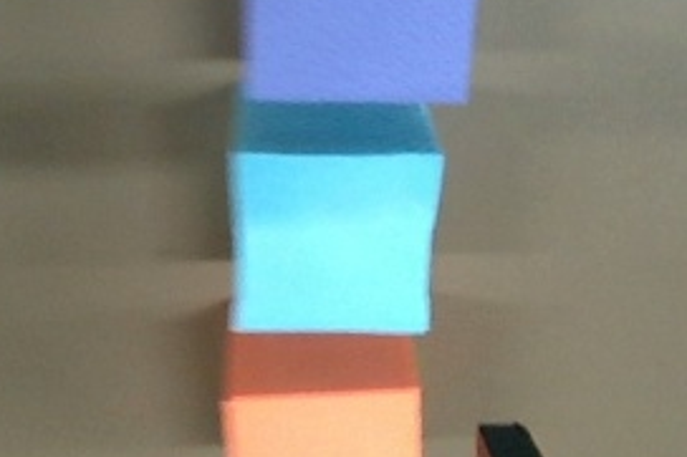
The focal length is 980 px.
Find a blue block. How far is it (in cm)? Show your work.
Location: (334, 183)
Edges: (233, 215), (435, 215)
Apparent size = 435 - 233 = 202 px
Actual size ≈ 5.4 cm
Distance from the camera = focal length * actual size / apparent size = 980 * 5.4 / 202 = 26.2 cm
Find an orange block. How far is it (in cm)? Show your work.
Location: (316, 410)
Edges: (226, 436), (420, 436)
Apparent size = 420 - 226 = 194 px
Actual size ≈ 6.2 cm
Distance from the camera = focal length * actual size / apparent size = 980 * 6.2 / 194 = 31.3 cm
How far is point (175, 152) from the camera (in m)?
0.333
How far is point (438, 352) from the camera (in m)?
0.362
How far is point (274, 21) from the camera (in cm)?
24.8
